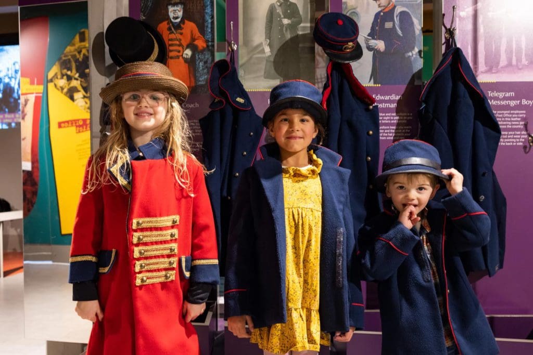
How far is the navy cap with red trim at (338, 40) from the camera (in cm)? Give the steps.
Edge pixels: (337, 12), (338, 62)
Physical size ≈ 29.2 cm
Size in the image = √((338 − 337)² + (62 − 12)²) = 50 px
Focal length ≈ 420 px
Depth = focal length × physical size ÷ size in the image = 420 × 29.2 ÷ 50 = 245.3 cm
